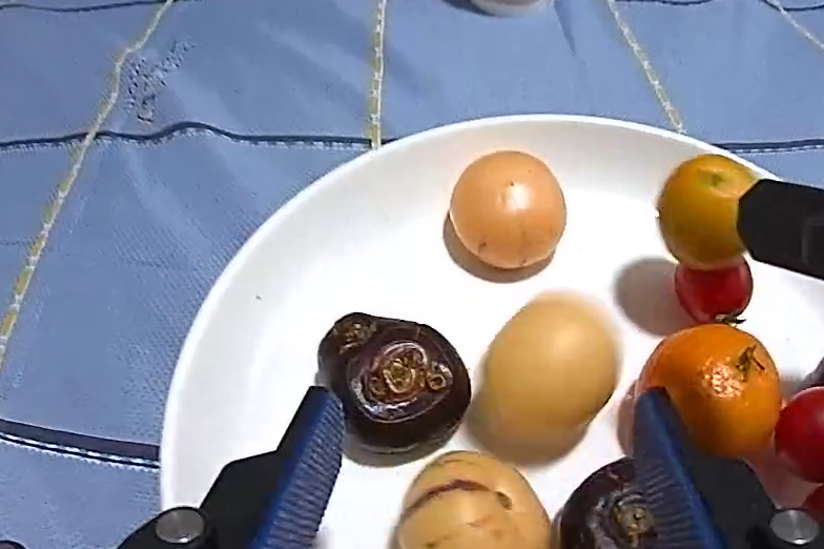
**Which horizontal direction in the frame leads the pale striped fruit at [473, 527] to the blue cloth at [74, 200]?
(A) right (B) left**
(B) left

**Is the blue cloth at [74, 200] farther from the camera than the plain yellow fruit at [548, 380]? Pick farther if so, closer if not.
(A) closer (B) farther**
(B) farther

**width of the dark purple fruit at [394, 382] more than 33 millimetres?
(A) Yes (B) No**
(A) Yes

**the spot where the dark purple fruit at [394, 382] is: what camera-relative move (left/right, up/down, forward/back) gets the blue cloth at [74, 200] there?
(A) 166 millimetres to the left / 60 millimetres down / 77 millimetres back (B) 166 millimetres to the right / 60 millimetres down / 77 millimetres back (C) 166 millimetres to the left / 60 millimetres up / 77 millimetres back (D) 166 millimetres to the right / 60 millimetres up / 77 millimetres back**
(B) 166 millimetres to the right / 60 millimetres down / 77 millimetres back

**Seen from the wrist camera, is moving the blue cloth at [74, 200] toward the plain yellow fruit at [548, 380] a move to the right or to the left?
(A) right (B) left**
(A) right

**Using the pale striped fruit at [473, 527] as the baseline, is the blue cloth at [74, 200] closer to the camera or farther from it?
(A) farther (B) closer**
(A) farther

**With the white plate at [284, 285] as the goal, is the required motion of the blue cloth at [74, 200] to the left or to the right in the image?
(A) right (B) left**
(A) right

